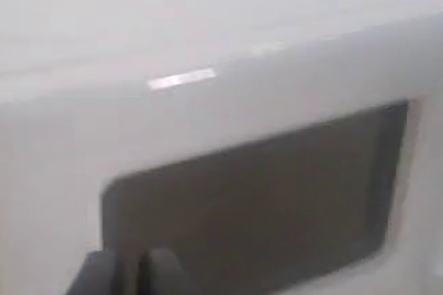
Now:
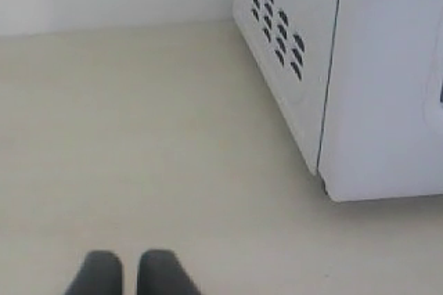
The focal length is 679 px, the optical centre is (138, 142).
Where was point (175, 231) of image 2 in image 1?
out of view
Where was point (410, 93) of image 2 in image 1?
out of view
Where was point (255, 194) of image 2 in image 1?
out of view
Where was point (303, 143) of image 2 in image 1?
out of view
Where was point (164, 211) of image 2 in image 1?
out of view
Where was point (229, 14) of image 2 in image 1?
out of view
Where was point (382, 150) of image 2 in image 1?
out of view
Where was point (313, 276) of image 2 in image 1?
out of view
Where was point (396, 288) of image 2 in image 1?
out of view
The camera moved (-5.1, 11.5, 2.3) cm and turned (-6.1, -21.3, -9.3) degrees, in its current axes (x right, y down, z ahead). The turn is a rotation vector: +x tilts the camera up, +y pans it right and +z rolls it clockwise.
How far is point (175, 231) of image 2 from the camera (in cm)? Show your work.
Match in image 1: out of view, so can't triangulate
Depth by eye ≈ 42.1 cm
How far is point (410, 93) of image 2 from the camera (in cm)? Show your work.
Match in image 1: out of view, so can't triangulate
Depth by eye ≈ 37.2 cm
